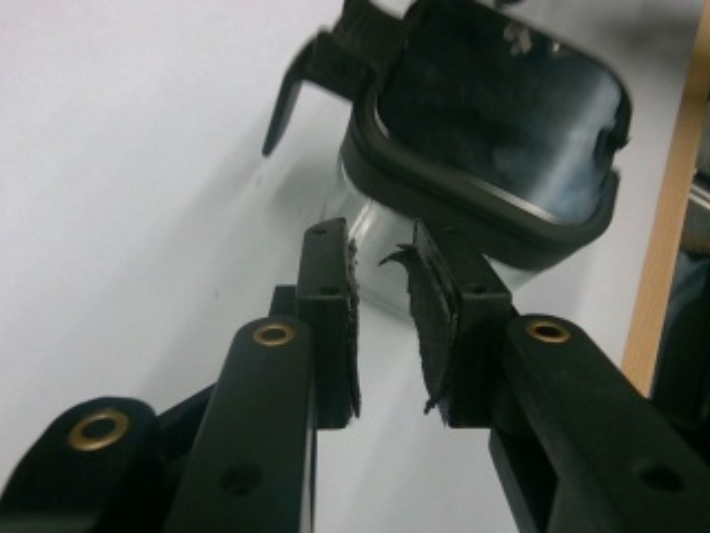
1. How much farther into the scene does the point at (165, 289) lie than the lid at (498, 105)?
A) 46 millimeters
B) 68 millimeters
A) 46 millimeters
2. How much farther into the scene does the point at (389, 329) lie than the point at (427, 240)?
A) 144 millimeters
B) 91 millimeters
B) 91 millimeters
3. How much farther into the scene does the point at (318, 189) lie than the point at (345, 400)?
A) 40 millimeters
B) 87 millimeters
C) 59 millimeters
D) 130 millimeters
D) 130 millimeters
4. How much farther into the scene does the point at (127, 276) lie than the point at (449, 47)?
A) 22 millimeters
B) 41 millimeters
B) 41 millimeters
